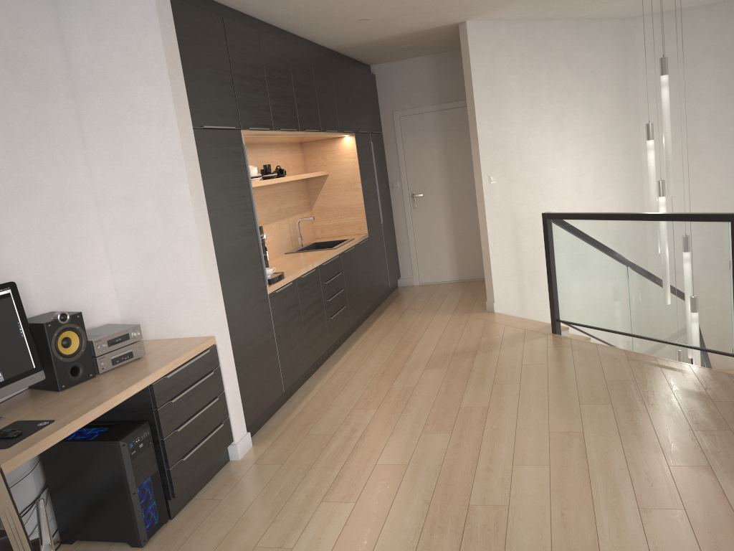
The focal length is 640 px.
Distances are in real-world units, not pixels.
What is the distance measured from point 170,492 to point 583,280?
333 centimetres

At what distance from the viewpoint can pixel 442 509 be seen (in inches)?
114

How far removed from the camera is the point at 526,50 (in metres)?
6.06

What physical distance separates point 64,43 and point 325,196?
3.54 metres

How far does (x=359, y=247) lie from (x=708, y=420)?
12.1 feet

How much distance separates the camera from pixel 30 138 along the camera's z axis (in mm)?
3171

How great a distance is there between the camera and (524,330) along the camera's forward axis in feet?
17.9

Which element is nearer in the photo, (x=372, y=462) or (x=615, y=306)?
(x=372, y=462)

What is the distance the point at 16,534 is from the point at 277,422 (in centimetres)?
251

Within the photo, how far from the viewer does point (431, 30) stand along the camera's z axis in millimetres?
5911

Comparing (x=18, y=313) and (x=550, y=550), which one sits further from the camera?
(x=18, y=313)

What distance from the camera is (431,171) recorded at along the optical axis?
25.0ft

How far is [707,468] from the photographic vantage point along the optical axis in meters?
2.94

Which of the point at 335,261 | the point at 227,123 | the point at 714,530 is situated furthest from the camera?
the point at 335,261

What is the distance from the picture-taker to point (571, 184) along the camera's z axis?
256 inches

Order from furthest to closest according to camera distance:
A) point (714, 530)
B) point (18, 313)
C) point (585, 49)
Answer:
1. point (585, 49)
2. point (18, 313)
3. point (714, 530)

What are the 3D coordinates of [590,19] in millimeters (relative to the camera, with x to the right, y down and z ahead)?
(2261, -2588, 6437)

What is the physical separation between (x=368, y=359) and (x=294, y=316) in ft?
2.89

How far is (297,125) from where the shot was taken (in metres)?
5.04

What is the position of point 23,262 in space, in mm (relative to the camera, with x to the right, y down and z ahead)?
(-1658, -64, 3066)

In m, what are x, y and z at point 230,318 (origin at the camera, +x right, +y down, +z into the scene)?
(-0.81, 0.25, 3.75)

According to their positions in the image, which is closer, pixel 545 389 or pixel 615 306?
pixel 545 389

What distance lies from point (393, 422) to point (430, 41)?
13.8 ft
